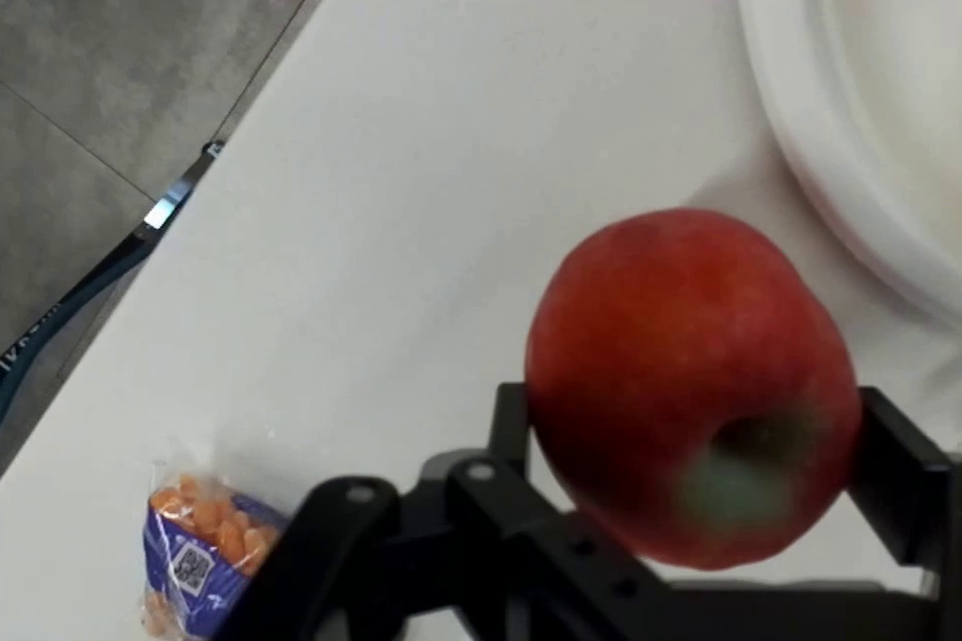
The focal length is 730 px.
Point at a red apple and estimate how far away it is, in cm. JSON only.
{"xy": [678, 348], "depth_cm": 12.2}
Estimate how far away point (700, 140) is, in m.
0.18
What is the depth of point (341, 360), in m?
0.23
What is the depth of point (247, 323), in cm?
22.2
